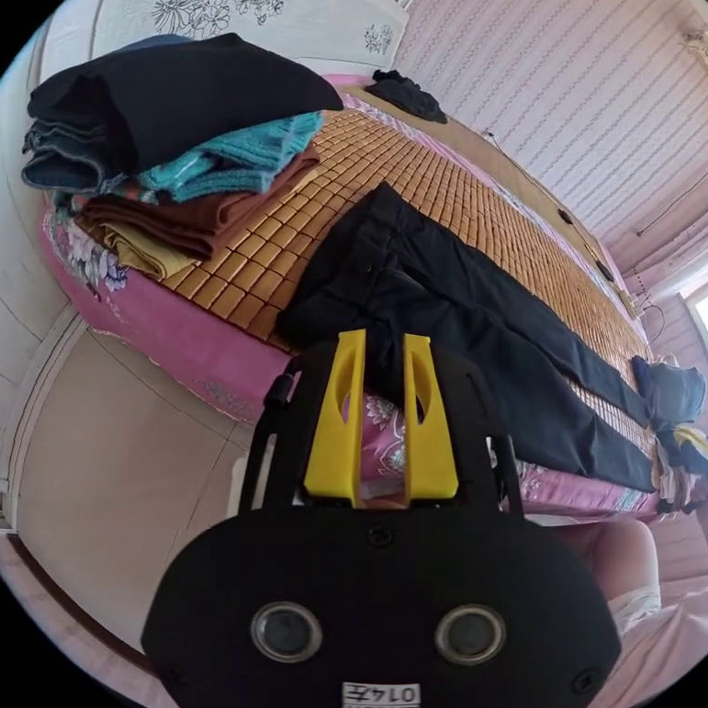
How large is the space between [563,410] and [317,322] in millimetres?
400

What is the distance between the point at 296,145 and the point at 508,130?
1799 millimetres

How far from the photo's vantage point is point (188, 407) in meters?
0.63

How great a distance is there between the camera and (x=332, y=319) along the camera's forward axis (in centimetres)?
25.6

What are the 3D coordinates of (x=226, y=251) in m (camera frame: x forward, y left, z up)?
(0.269, 0.152, 0.115)

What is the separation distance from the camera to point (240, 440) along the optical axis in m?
0.64

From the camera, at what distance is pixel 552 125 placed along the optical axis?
89.5cm

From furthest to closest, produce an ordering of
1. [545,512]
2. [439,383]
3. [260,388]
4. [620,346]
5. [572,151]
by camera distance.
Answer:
[572,151], [620,346], [545,512], [260,388], [439,383]

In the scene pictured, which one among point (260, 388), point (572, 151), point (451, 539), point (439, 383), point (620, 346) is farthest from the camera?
point (572, 151)

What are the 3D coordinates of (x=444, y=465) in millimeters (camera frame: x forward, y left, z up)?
(66, -25, -32)

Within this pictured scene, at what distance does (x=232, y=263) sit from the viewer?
10.48 inches

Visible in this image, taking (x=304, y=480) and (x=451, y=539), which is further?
(x=304, y=480)

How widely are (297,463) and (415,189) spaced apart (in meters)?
0.57

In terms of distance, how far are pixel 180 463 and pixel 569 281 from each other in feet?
4.08

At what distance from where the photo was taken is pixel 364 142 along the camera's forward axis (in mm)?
502

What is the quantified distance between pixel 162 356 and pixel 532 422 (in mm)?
497

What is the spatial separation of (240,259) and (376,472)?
29.4 cm

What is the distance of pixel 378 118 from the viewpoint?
643 millimetres

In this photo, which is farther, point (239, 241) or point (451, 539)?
point (239, 241)

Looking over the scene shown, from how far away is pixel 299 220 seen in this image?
32.4 centimetres

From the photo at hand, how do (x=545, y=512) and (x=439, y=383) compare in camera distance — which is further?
(x=545, y=512)

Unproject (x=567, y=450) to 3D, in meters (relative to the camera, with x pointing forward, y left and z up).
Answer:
(0.304, -0.331, -0.164)

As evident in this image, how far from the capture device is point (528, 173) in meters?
1.22
